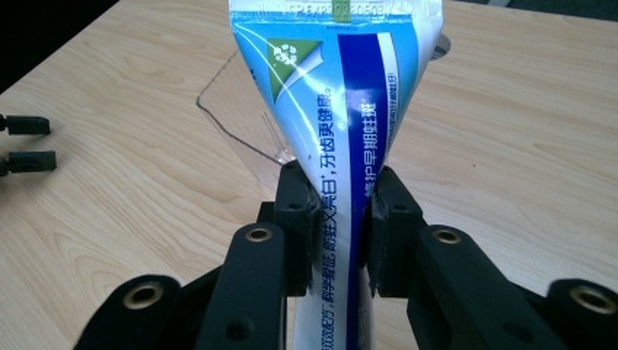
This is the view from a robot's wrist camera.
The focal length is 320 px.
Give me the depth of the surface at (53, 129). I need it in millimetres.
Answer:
Its depth is about 413 mm.
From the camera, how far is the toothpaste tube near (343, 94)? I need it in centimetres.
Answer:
I'd estimate 8.0 cm.
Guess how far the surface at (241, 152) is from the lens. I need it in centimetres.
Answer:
It's 23.6 cm away.
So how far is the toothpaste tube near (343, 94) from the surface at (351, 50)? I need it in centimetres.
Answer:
~1.1 cm
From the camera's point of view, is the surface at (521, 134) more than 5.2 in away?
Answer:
yep
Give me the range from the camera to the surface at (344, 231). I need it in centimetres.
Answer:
8.6 cm from the camera.
